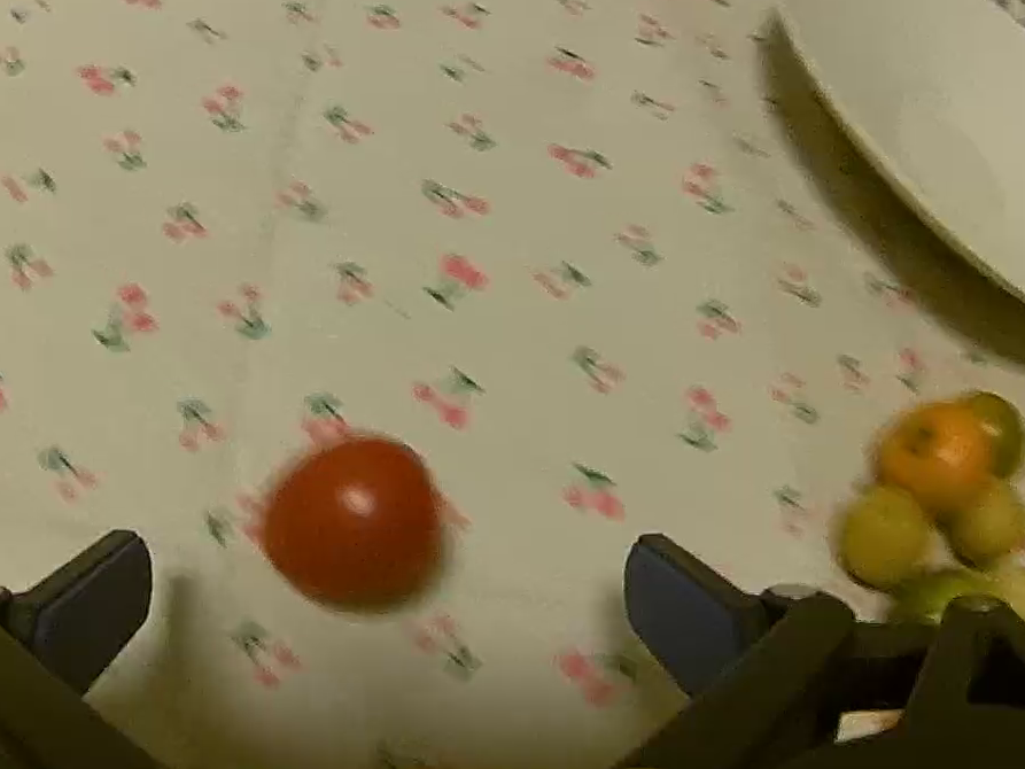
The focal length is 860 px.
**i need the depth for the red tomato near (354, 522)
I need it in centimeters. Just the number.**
16.6

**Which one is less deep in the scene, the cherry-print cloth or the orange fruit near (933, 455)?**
orange fruit

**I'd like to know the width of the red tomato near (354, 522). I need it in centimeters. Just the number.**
3.6

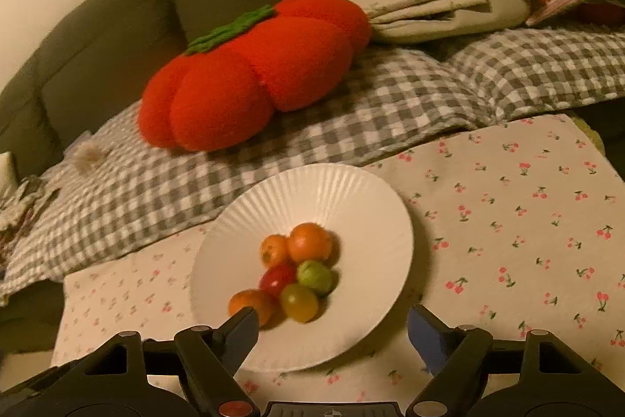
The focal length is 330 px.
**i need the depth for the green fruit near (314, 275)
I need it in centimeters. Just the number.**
27.3

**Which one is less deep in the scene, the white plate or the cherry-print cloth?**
cherry-print cloth

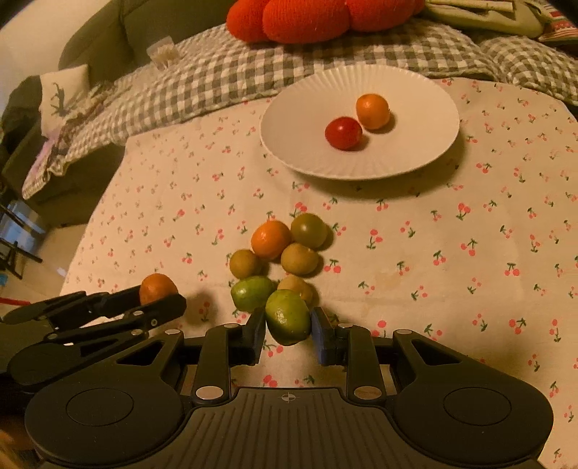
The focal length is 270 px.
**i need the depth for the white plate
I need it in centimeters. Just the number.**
23.5

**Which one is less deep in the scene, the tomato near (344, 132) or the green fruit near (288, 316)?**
green fruit

